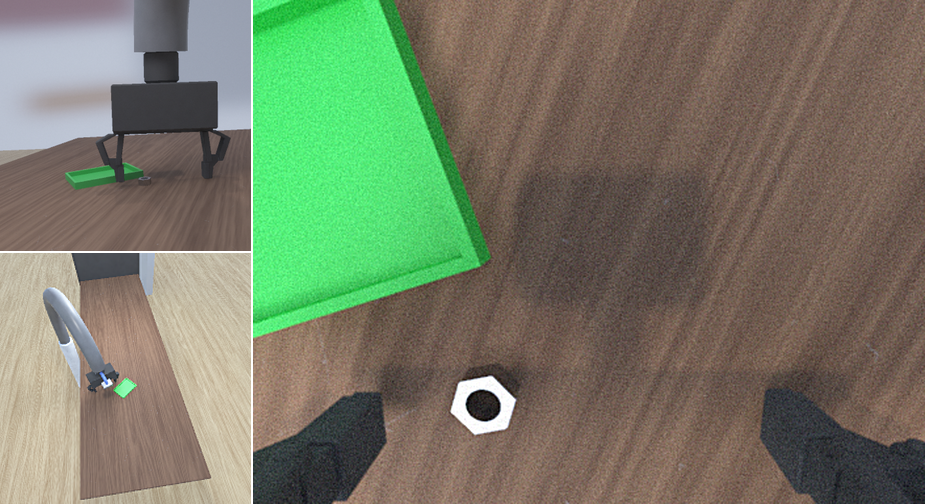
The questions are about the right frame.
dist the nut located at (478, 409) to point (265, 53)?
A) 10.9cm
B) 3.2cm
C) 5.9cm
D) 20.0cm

A) 10.9cm

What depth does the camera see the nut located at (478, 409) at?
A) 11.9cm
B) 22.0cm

A) 11.9cm

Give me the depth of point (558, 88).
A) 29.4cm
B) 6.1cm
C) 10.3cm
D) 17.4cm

C) 10.3cm

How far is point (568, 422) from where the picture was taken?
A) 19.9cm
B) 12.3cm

B) 12.3cm

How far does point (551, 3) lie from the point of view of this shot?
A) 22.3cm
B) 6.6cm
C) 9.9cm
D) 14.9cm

C) 9.9cm

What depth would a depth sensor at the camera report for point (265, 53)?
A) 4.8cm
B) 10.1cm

B) 10.1cm

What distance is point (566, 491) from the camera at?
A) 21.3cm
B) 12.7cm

B) 12.7cm

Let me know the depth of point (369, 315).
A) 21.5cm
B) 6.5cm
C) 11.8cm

C) 11.8cm

